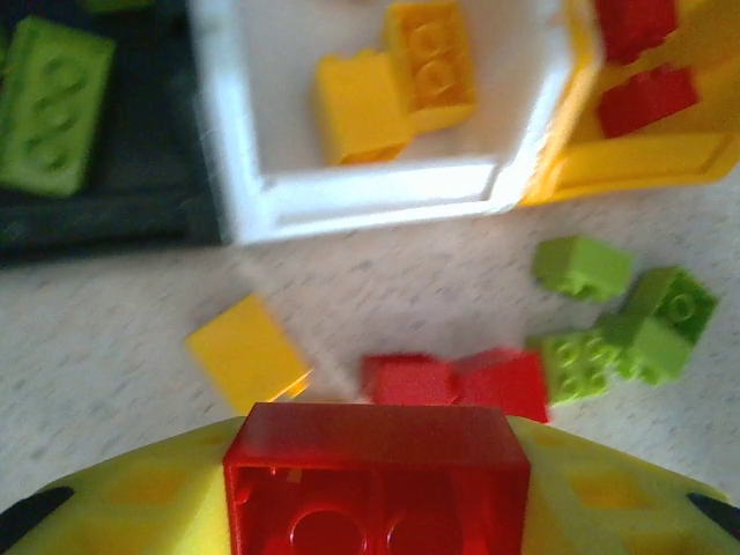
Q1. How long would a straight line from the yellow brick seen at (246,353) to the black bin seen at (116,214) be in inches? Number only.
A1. 2.6

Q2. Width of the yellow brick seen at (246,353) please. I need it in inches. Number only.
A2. 1.3

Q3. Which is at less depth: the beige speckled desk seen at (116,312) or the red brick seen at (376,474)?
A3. red brick

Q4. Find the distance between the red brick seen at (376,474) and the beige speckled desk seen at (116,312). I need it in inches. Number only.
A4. 6.3

